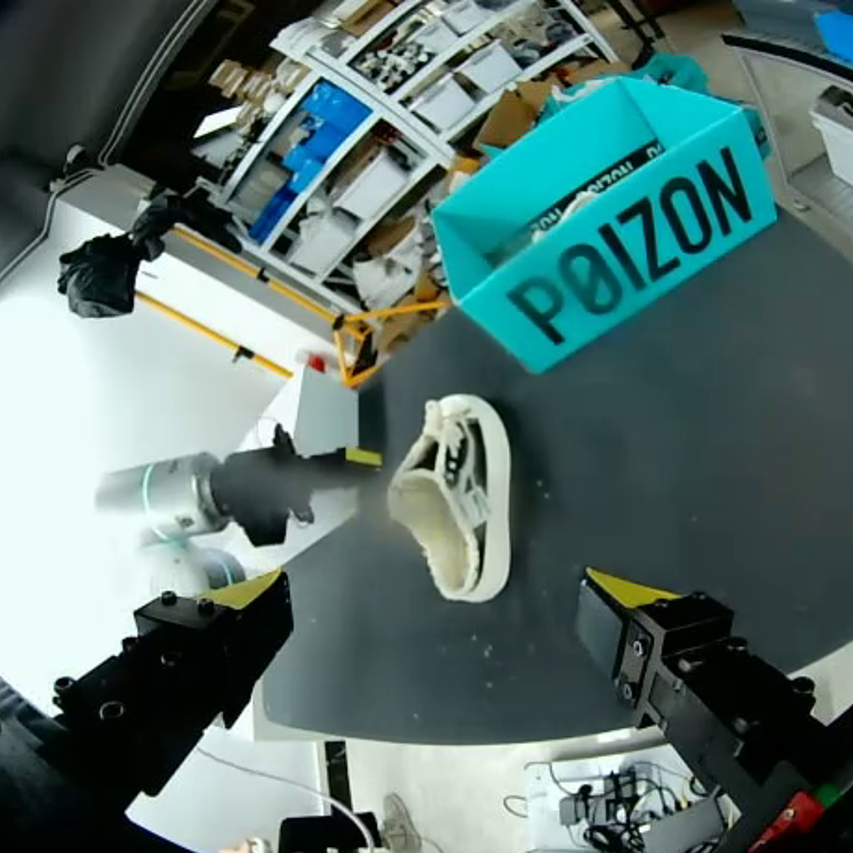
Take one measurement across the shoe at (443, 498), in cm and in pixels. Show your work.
Actual size ≈ 13.8 cm
Edges: (387, 498), (510, 498)
Apparent size = 510 − 387 = 123 px
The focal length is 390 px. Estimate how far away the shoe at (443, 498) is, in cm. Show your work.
Distance from the camera = focal length × actual size ÷ apparent size = 390 × 13.8 ÷ 123 = 43.8 cm
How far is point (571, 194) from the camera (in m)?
0.51
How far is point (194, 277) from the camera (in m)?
1.86
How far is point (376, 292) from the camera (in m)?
2.67
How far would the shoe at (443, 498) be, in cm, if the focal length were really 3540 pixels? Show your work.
Distance from the camera = focal length × actual size ÷ apparent size = 3540 × 13.8 ÷ 123 = 397.2 cm
